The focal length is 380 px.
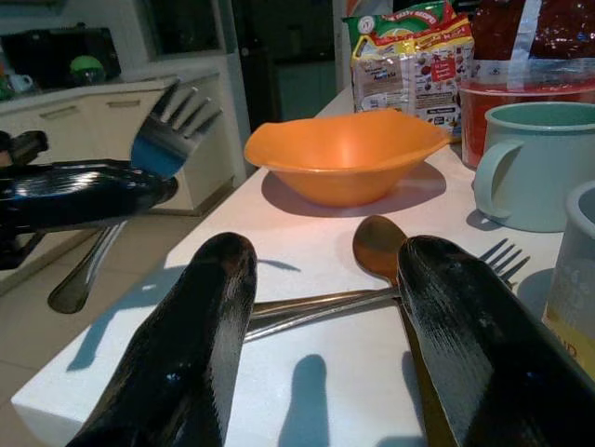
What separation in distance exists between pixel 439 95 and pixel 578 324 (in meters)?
0.366

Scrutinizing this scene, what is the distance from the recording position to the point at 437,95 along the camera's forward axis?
44.6 cm

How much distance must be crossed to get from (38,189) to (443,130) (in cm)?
29.5

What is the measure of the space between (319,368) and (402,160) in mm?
163

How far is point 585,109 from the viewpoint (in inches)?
10.71

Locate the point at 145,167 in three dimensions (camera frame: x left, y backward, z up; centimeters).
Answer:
(7.2, -18.0, 2.5)

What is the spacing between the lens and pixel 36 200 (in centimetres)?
16.1

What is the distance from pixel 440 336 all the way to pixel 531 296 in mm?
165

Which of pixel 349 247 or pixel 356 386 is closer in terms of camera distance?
pixel 356 386

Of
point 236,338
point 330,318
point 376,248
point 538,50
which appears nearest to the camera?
point 236,338

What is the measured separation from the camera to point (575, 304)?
13.7 cm

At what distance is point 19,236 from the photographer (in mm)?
169

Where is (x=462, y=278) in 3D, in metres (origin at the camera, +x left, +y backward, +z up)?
(-0.033, -0.074, -0.012)

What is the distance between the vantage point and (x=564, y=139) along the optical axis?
0.773 feet

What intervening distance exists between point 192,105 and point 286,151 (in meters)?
0.221

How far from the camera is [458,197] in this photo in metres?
0.333

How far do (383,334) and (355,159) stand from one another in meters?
0.250

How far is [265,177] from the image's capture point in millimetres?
435

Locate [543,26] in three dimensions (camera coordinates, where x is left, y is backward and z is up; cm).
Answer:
(-25.6, -39.0, 20.1)

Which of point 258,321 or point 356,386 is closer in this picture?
point 356,386

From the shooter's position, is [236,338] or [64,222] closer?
[236,338]

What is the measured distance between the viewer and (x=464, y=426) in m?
0.072

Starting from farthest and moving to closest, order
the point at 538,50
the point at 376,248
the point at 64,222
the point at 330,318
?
1. the point at 538,50
2. the point at 376,248
3. the point at 330,318
4. the point at 64,222
